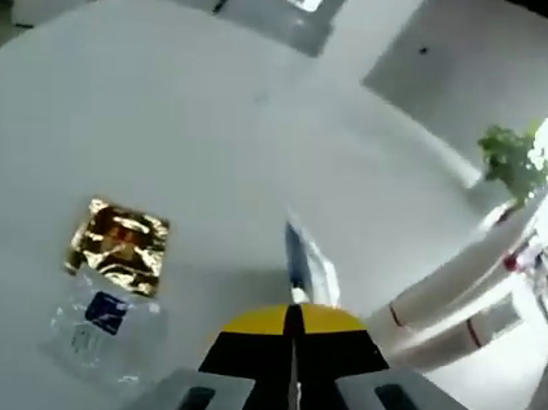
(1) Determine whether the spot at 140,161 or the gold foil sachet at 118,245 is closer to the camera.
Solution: The gold foil sachet at 118,245
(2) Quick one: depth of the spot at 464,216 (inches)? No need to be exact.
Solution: ~23 inches
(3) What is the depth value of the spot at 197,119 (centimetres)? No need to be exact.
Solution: ~30 centimetres
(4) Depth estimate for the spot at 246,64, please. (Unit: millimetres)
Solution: ~507 millimetres
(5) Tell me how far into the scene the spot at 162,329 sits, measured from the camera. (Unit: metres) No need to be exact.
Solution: ~0.14 metres
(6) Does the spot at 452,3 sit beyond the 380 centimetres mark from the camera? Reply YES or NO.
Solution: NO
